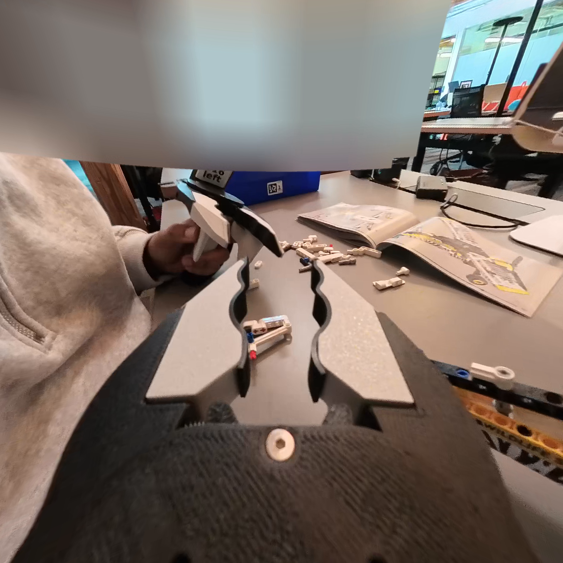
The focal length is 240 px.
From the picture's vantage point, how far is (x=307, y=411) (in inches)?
6.86

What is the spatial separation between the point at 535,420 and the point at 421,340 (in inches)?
4.41

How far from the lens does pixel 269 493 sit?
1.70 inches

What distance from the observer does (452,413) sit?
0.059 metres

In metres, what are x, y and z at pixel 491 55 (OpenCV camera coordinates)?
(3.863, -4.160, 4.355)

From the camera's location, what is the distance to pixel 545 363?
192mm

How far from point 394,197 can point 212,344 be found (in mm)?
600

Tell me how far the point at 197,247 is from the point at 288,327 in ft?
0.390

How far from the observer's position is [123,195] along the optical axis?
5.255 feet

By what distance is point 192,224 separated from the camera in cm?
24.7

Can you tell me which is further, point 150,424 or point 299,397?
point 299,397

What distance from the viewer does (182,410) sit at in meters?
0.060

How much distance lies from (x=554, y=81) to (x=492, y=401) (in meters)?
0.411

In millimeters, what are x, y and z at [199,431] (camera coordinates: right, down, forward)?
(-18, 33, 52)

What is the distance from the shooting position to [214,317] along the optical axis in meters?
0.089

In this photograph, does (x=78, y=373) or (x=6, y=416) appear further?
(x=78, y=373)

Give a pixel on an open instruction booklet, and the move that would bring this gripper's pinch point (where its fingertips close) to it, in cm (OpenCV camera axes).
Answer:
[426,243], offset (19.4, -3.6, 16.3)

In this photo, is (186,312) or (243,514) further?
(186,312)
